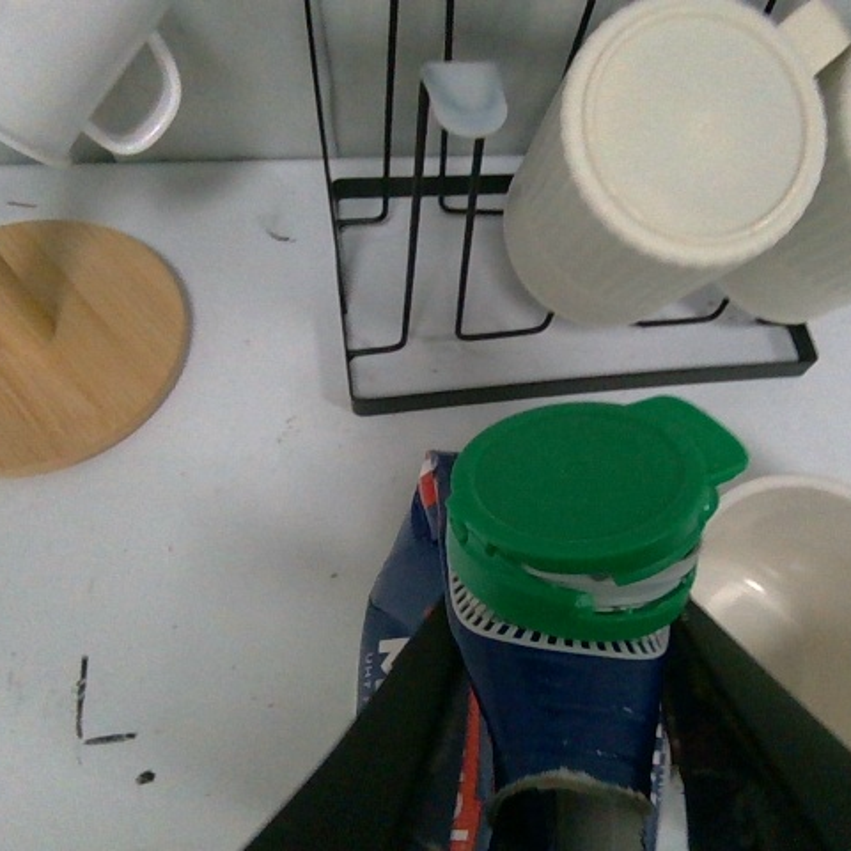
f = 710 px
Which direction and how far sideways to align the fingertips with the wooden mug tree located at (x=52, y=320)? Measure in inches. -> 8 inches left
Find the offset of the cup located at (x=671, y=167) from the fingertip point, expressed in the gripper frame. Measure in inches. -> 2 inches right; 2 inches up; 5 inches forward
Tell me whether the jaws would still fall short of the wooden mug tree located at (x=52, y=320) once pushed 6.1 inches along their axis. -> yes
